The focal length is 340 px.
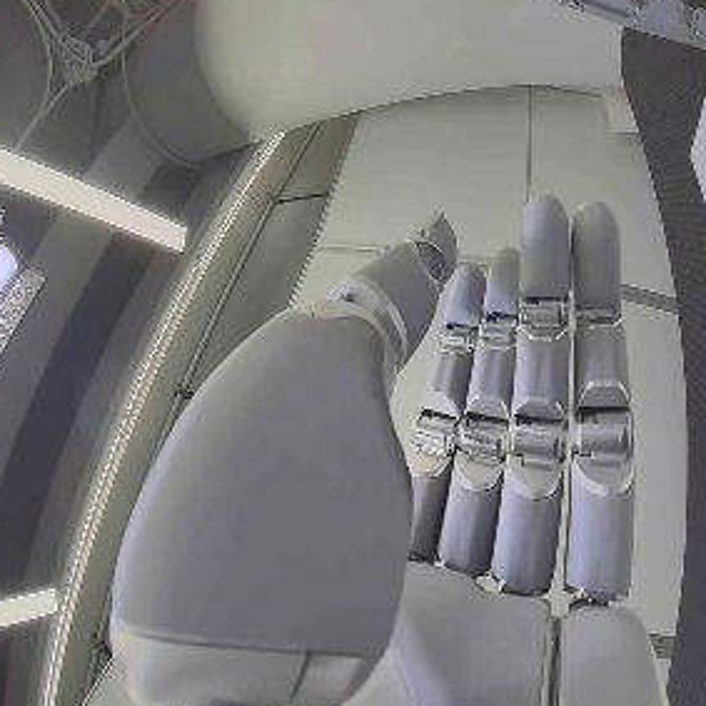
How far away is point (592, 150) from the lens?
3.269ft

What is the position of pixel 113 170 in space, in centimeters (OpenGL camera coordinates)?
(-123.1, 74.4, -138.5)

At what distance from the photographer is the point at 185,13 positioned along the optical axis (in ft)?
3.187

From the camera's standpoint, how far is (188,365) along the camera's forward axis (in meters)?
1.462

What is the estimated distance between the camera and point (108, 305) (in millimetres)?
1427

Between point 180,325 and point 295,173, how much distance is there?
872mm

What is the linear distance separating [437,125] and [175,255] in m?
1.244

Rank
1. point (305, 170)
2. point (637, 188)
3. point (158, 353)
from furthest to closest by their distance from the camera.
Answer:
point (305, 170) > point (158, 353) > point (637, 188)

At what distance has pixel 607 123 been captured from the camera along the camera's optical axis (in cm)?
100.1

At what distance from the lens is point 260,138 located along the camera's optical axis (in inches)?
51.20

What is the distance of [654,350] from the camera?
2.480 feet

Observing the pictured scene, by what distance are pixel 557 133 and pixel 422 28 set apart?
26.88 inches

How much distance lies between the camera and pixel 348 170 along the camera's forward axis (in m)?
1.400

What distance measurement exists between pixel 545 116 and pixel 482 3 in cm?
62.0

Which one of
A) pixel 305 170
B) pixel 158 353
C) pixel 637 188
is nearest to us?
pixel 637 188

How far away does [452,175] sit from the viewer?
3.882 feet

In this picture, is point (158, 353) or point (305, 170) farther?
point (305, 170)

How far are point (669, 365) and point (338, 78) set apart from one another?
1291 millimetres

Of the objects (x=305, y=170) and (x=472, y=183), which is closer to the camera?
(x=472, y=183)

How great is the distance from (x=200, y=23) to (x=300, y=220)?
81.7cm

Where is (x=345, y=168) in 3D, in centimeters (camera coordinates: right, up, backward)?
(-3.8, 66.2, -141.2)

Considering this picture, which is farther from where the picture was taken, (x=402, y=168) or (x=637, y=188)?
(x=402, y=168)

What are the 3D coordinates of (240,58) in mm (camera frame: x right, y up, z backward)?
(-429, 881, -1043)
